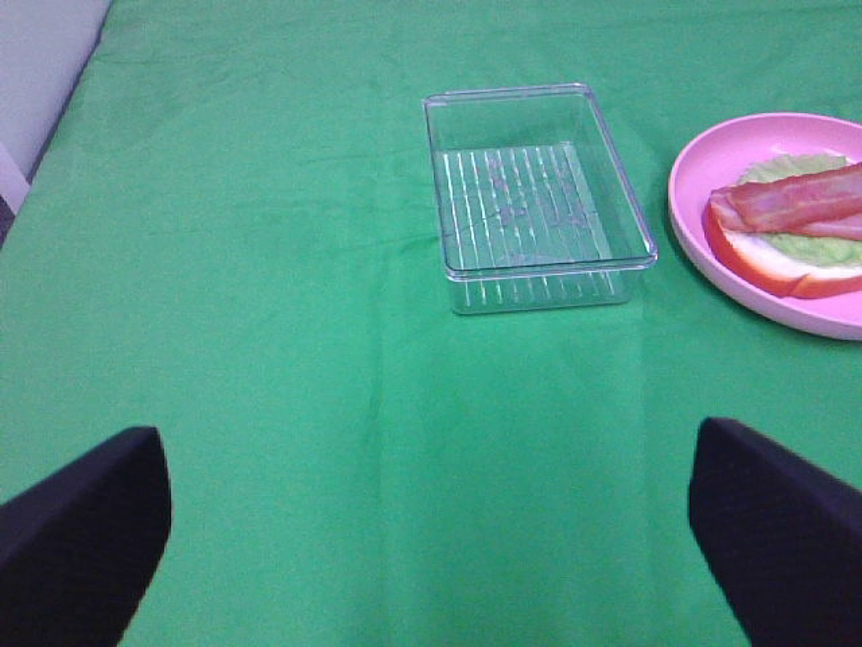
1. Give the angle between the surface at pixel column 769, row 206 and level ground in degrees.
14 deg.
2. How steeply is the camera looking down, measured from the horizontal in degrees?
54 deg.
